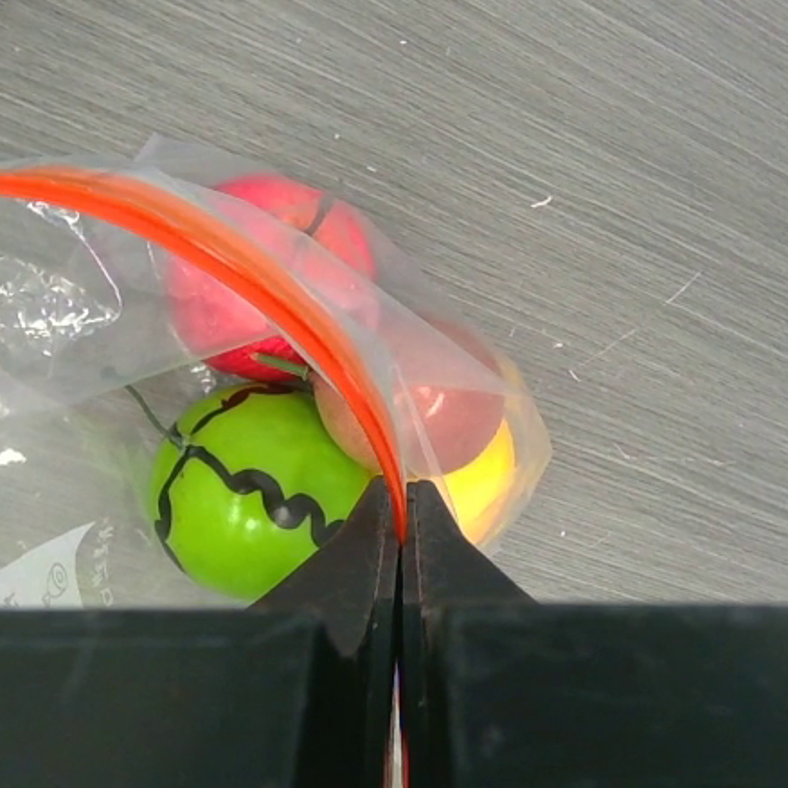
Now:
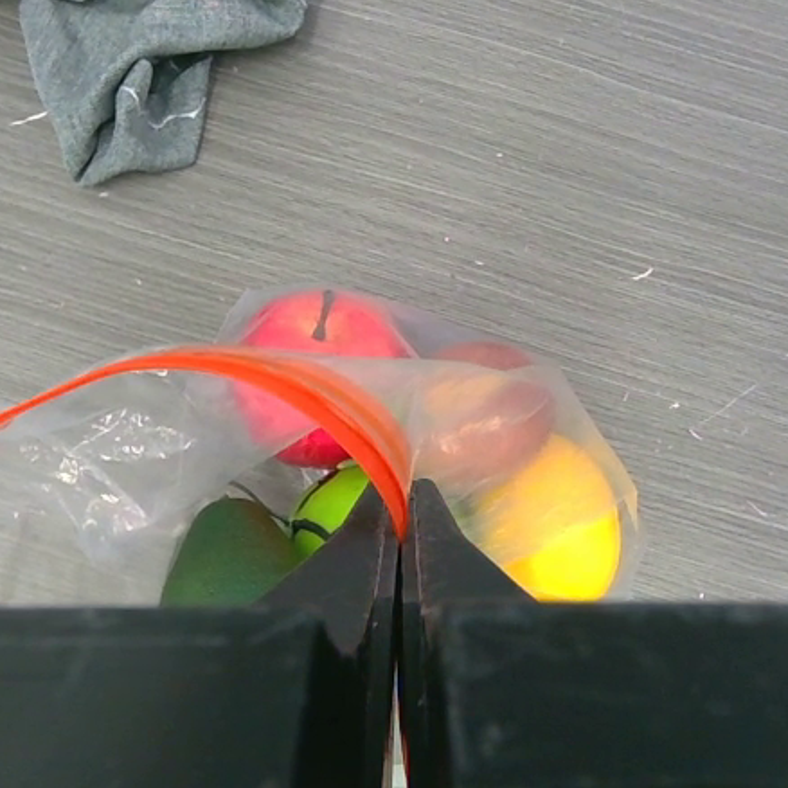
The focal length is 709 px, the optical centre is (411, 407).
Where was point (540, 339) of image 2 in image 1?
[431, 262]
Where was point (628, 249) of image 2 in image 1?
[530, 172]
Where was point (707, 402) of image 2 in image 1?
[589, 343]
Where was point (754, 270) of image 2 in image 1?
[648, 210]
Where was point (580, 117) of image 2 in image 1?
[494, 11]
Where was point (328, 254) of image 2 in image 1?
[195, 137]
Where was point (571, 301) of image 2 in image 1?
[466, 223]
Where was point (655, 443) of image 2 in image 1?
[535, 382]
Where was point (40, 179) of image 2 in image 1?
out of view
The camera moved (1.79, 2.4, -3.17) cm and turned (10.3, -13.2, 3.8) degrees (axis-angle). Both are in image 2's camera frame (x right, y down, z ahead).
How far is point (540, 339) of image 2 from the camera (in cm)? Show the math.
In image 1: (431, 262)
Lens distortion: small
Corrected for the turn = (431, 262) rotated by (-10.3, 13.2, -3.8) degrees = (591, 383)
Disparity in x = 591 - 540 = 51 px
Pixels from centre = 591 - 411 = 180 px
Depth = (focal length * move right - pixels from centre * move ahead) / disparity = (709 * 1.79 - 180 * (-3.17)) / 51 = (1269.11 - (-570.6)) / 51 = 1839.71 / 51 = 36.1 cm
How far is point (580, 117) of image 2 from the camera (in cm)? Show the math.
In image 1: (494, 11)
Lens distortion: small
Corrected for the turn = (494, 11) rotated by (-10.3, 13.2, -3.8) degrees = (631, 141)
Disparity in x = 631 - 580 = 51 px
Pixels from centre = 631 - 411 = 220 px
Depth = (focal length * move right - pixels from centre * move ahead) / disparity = (709 * 1.79 - 220 * (-3.17)) / 51 = (1269.11 - (-697.4)) / 51 = 1966.51 / 51 = 38.6 cm
